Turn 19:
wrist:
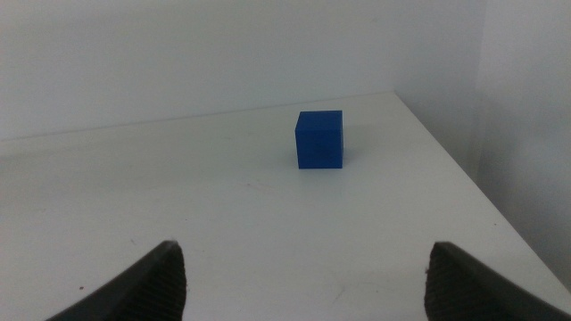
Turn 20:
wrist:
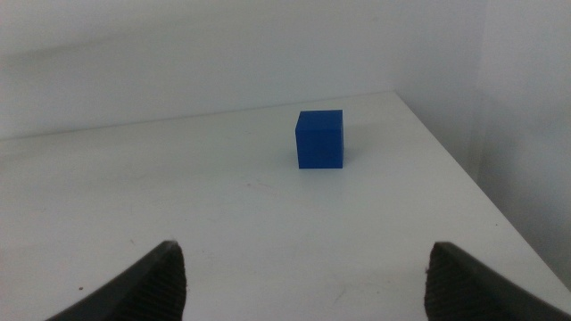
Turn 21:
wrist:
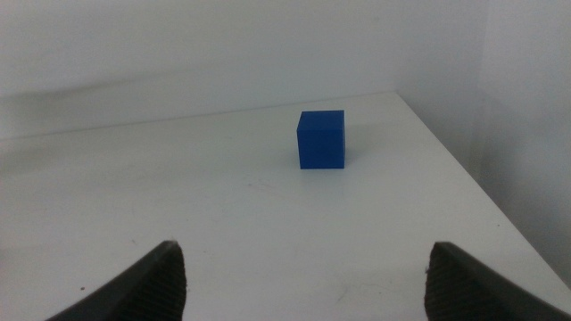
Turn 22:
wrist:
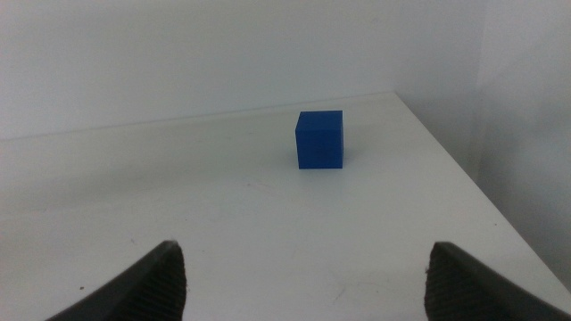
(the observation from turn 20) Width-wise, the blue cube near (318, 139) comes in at 5.0 cm.
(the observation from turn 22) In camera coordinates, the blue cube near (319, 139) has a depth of 43.2 cm.
